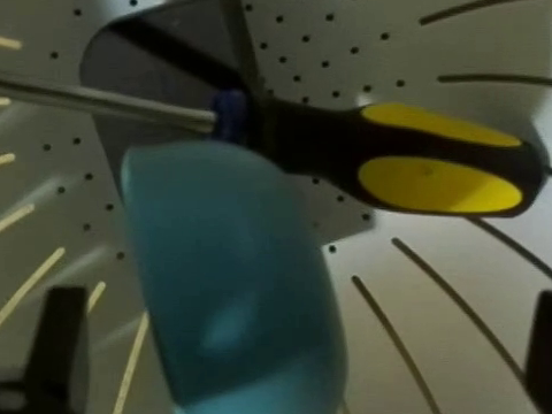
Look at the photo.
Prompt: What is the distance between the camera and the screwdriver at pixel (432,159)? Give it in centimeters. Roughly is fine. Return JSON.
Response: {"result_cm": 22}

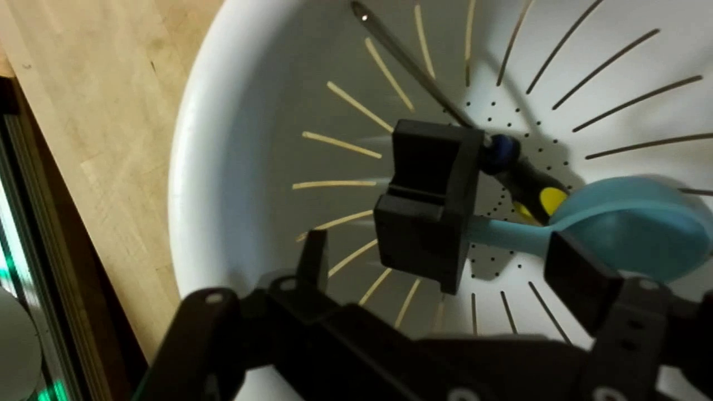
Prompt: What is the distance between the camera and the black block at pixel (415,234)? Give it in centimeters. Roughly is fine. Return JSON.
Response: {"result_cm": 20}

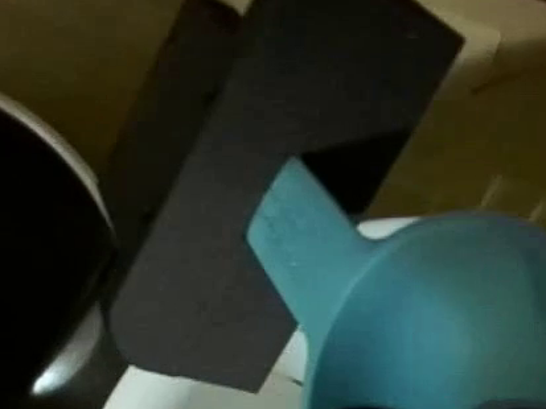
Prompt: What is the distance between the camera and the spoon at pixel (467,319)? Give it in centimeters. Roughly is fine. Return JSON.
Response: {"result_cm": 15}

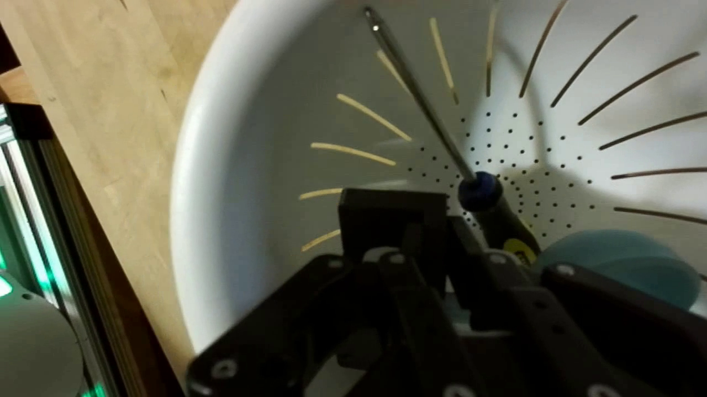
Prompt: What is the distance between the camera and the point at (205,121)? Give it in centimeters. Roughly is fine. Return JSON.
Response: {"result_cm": 15}

